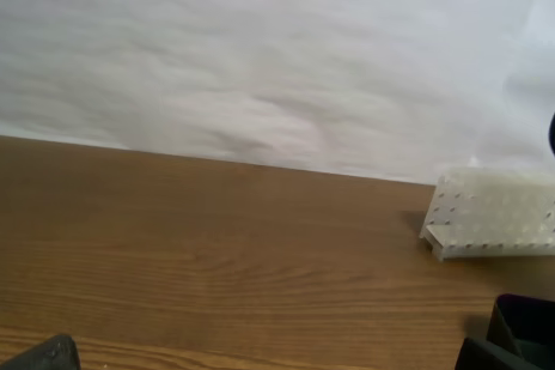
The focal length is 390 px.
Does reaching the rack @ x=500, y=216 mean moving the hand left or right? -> That's right.
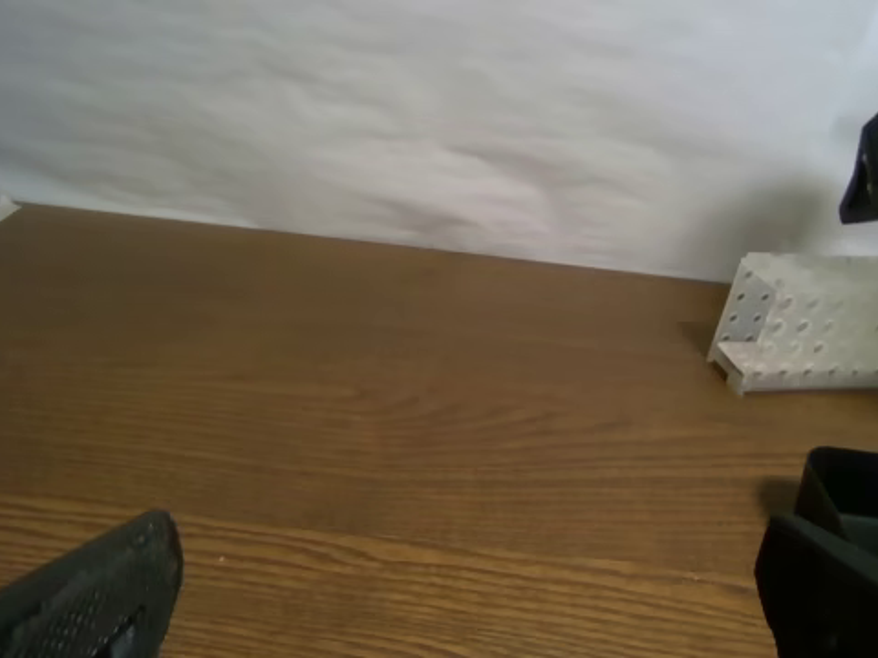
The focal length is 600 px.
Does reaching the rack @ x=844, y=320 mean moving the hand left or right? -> That's right.
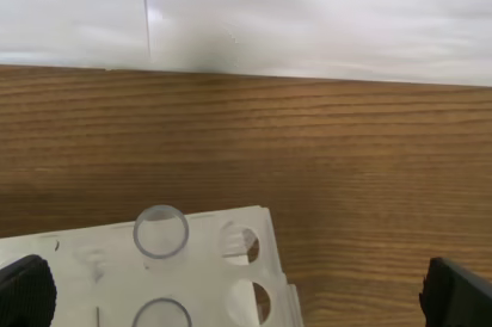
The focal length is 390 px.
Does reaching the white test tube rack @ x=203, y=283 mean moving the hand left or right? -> That's left.
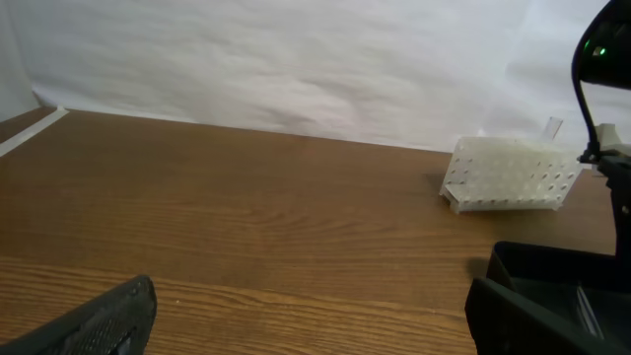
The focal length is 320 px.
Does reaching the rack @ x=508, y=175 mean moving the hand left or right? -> That's right.
